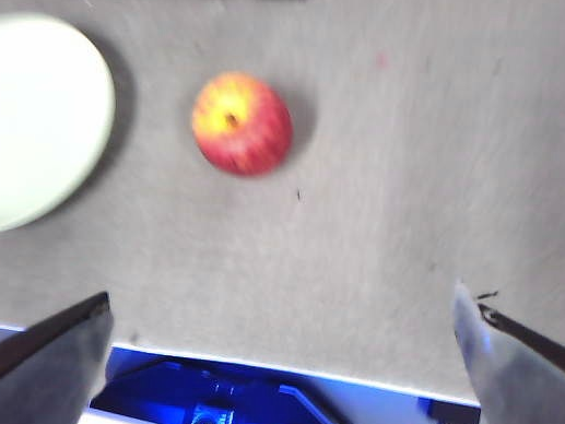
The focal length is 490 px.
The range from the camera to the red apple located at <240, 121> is 340 mm.
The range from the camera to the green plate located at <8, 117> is 441 mm.
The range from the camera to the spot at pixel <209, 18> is 439 mm.
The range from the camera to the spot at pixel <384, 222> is 364 mm.
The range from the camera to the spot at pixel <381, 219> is 365 mm.
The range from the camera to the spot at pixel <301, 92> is 404 mm.
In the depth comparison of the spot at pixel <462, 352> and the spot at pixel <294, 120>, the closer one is the spot at pixel <462, 352>.
